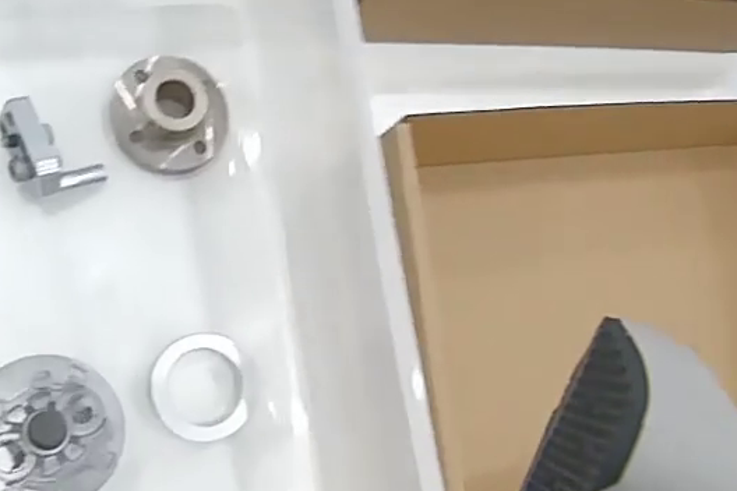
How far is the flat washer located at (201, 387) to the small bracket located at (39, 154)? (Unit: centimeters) 12.7 centimeters
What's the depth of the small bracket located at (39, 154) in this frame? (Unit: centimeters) 28.7 centimeters
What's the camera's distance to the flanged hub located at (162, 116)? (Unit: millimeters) 301 millimeters
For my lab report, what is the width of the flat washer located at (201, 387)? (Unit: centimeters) 4.3 centimeters
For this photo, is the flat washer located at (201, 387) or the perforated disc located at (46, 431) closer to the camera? the perforated disc
